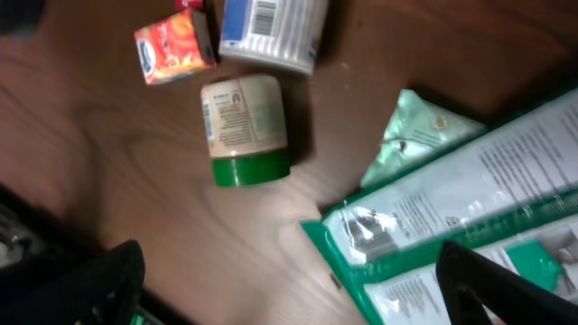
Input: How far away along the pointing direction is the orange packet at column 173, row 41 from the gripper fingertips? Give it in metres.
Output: 0.22
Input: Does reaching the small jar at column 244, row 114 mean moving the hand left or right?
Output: left
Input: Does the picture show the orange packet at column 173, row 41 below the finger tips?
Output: no
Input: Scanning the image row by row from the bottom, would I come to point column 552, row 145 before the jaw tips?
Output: no
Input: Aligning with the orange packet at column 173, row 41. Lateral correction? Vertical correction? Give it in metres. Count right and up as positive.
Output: (-0.11, +0.06)
